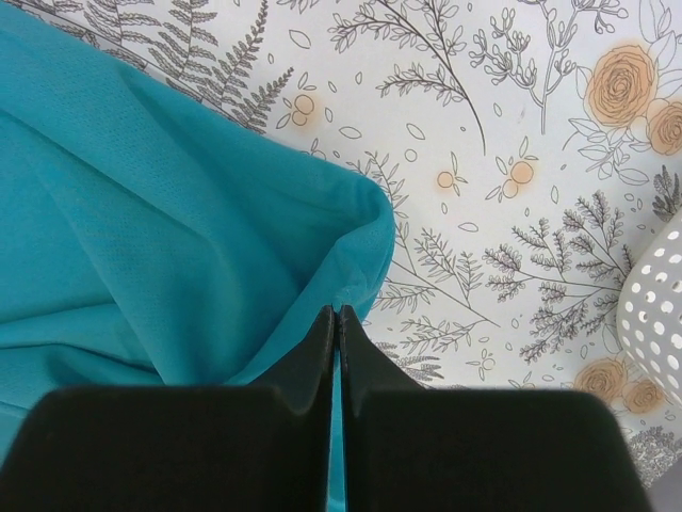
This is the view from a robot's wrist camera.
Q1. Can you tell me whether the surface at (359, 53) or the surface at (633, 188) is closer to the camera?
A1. surface at (359, 53)

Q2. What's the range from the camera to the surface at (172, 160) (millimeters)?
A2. 165

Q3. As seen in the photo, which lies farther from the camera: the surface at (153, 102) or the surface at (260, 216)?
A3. surface at (260, 216)

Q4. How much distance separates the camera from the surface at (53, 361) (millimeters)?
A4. 186

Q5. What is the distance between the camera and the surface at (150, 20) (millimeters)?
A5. 168

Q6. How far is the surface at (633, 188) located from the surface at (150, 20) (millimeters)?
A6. 255

